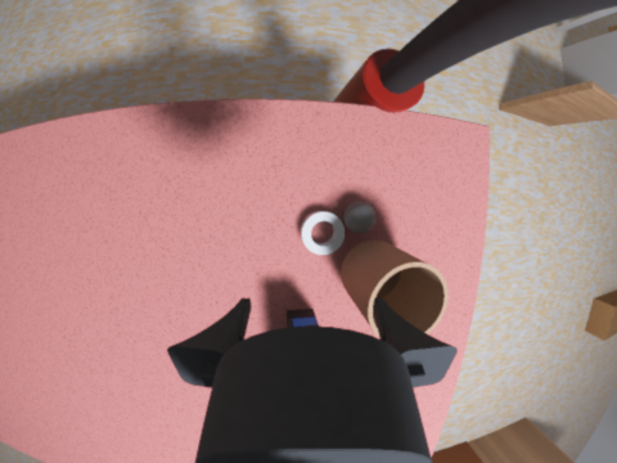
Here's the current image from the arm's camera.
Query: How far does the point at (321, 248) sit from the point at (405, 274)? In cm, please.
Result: 12.1 cm.
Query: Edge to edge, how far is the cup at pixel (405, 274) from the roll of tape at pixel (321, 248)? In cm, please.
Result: 2.1 cm.
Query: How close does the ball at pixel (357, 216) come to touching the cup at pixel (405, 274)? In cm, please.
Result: 1.7 cm.
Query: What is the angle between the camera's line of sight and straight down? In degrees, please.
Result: 12 deg.
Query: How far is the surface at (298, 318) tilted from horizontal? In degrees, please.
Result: 90 deg.
